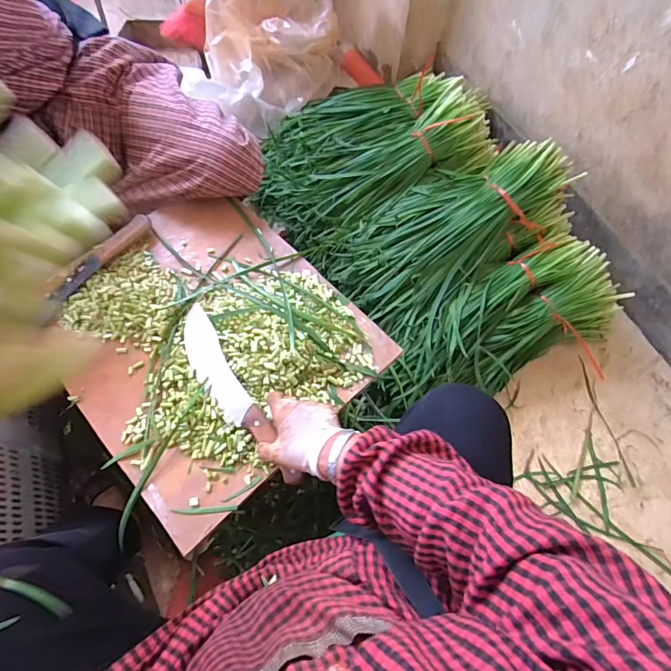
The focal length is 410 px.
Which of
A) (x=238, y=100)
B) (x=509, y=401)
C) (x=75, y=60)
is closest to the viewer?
(x=75, y=60)

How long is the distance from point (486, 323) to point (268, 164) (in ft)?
2.206

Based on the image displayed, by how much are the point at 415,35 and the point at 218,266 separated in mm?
965

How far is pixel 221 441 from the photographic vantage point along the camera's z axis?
0.575m

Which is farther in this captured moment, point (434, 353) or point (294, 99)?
point (294, 99)

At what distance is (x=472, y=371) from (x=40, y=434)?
0.835 m

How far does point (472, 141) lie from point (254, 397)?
76.8 cm

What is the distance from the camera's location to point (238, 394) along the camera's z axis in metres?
0.594

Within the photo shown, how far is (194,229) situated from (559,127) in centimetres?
86.8

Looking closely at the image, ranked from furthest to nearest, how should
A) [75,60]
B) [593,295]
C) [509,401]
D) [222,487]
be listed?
[509,401], [593,295], [75,60], [222,487]

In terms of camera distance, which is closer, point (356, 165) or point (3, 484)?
point (3, 484)

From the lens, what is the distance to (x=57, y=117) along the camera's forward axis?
70.3cm

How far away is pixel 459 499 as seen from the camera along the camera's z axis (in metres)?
0.355

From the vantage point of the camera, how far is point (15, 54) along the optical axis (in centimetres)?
60.1

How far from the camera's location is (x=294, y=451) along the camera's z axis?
0.483 meters

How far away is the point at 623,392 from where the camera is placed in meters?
0.944

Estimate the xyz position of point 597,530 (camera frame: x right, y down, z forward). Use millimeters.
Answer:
(519, 387, 840)

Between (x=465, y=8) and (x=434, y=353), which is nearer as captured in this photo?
(x=434, y=353)

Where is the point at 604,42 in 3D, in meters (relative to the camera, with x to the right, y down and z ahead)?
(0.522, -0.571, 0.794)

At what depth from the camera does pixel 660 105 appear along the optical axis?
75.1 centimetres

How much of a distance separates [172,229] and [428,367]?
555 mm

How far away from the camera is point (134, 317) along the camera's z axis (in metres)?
0.645

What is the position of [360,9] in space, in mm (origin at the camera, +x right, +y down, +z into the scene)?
(76, -1009, 1241)
